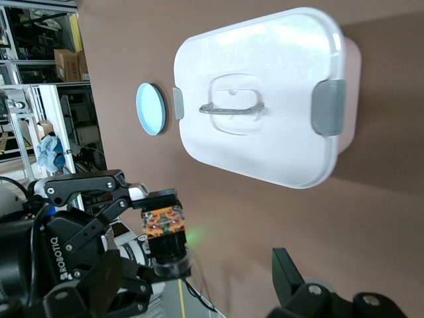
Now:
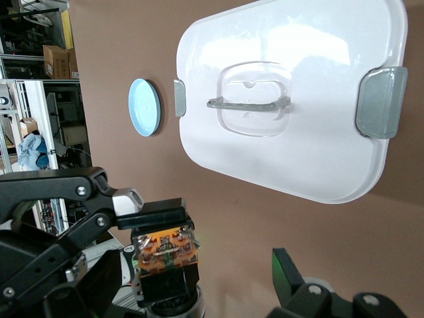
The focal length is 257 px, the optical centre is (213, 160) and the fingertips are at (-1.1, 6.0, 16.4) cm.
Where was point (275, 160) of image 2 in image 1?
[256, 155]
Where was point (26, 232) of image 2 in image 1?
[75, 212]
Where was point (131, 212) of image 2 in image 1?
[140, 198]
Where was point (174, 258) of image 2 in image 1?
[168, 227]
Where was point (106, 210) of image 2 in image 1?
[125, 197]
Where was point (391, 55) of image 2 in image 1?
[333, 71]
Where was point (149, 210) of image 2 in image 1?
[152, 196]
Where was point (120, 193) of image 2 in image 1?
[133, 186]
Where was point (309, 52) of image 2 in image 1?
[275, 67]
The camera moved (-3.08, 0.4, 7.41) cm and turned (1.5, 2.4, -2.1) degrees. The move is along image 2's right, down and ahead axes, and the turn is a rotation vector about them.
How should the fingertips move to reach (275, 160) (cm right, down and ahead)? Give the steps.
In image 1: (256, 155)
Lens distortion: small
Corrected for the turn = (256, 155) rotated by (-1.5, -2.4, 2.1) degrees = (245, 163)
Parallax in x = 245 − 275 = -30 px
Pixels from centre = 245 − 213 = 32 px
Depth = (focal length × move right − pixels from centre × move ahead) ÷ parallax = (257 × (-3.08) − 32 × 7.41) ÷ (-30) = (-791.56 − 237.12) ÷ (-30) = -1028.68 ÷ (-30) = 34.3 cm
Right of the camera = (x − centre x) × depth ÷ focal length = (275 − 213) × 34.3 ÷ 257 = 8.3 cm
Down from the camera = (y − centre y) × depth ÷ focal length = (160 − 160) × 34.3 ÷ 257 = 0.0 cm
From the fingertips = (right, down, depth) − fingertips = (8.3, 0.0, 34.3) − (-1.1, 6.0, 16.4) = (9.4, -6.0, 17.9) cm
If I closed now, would that point be between the fingertips? no
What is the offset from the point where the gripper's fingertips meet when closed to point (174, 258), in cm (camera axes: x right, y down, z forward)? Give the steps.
In image 1: (168, 227)
Lens distortion: small
Corrected for the turn = (168, 227) rotated by (-1.5, -2.4, 2.1) degrees = (154, 233)
Parallax in y = 233 − 258 = -25 px
Pixels from centre = 233 − 160 = 73 px
Depth = (focal length × move down − pixels from centre × move ahead) ÷ parallax = (257 × 0.4 − 73 × 7.41) ÷ (-25) = (102.8 − 540.93) ÷ (-25) = -438.13 ÷ (-25) = 17.5 cm
Right of the camera = (x − centre x) × depth ÷ focal length = (174 − 213) × 17.5 ÷ 257 = -2.7 cm
Down from the camera = (y − centre y) × depth ÷ focal length = (258 − 160) × 17.5 ÷ 257 = 6.7 cm
From the fingertips = (right, down, depth) − fingertips = (-2.7, 6.7, 17.5) − (-1.1, 6.0, 16.4) = (-1.6, 0.7, 1.1) cm
If I closed now, would that point be between the fingertips? maybe
